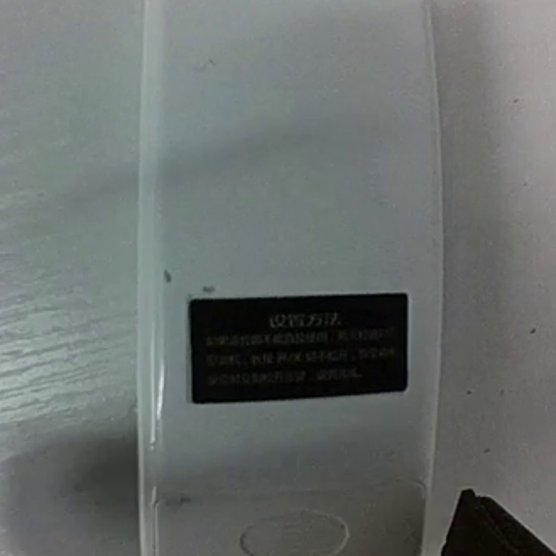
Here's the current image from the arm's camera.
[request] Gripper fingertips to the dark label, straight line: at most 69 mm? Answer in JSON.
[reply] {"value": true}
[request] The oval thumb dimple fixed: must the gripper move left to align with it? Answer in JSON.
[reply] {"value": false}
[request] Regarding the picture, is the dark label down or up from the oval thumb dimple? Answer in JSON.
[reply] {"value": "up"}
